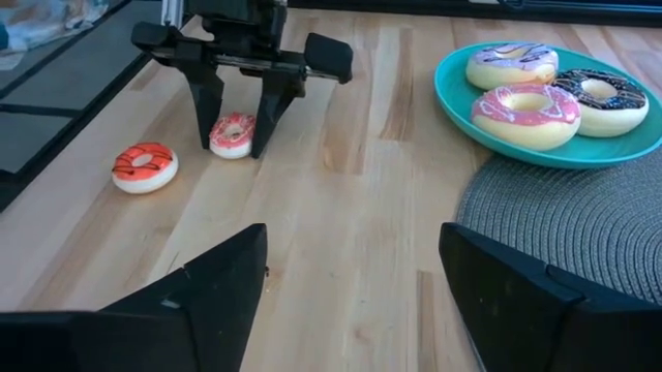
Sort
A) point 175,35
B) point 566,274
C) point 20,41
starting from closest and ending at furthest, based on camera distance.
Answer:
point 566,274 < point 175,35 < point 20,41

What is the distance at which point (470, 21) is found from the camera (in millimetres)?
477

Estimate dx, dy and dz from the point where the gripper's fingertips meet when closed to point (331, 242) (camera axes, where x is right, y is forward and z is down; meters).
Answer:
(-0.009, 0.132, 0.023)

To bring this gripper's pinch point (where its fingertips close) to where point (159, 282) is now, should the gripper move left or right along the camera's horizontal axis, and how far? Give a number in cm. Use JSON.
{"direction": "left", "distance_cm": 4.4}

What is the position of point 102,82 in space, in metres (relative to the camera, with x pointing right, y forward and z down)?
(-1.290, 1.908, -0.580)

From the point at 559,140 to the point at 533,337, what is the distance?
0.25 metres

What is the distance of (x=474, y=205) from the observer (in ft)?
0.86

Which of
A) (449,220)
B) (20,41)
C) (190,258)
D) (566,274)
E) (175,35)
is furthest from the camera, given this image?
(20,41)

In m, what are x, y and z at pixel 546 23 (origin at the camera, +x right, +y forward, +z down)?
(0.307, 0.471, -0.226)

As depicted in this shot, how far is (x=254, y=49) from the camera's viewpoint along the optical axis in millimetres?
280

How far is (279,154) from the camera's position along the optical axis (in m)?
0.30

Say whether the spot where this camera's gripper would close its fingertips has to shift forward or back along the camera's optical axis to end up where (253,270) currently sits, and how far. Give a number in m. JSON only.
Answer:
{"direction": "back", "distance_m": 0.018}

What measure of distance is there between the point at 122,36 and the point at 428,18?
2495 mm

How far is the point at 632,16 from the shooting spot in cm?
45.8

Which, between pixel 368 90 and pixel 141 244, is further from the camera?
pixel 368 90

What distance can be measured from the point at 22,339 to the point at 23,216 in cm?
30.1

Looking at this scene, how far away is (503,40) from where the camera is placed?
1.439ft

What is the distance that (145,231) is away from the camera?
0.812 ft

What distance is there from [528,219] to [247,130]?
0.778ft

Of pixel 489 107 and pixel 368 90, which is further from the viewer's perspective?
pixel 368 90

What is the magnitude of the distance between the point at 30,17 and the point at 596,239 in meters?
3.13

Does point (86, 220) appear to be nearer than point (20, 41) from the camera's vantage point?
Yes

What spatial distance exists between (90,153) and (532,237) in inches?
14.69

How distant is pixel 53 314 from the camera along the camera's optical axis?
35 mm

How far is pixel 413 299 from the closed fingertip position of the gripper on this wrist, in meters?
0.13

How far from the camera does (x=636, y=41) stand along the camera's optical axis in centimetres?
43.4

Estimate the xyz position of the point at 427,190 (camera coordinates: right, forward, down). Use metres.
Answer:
(0.080, 0.273, 0.005)
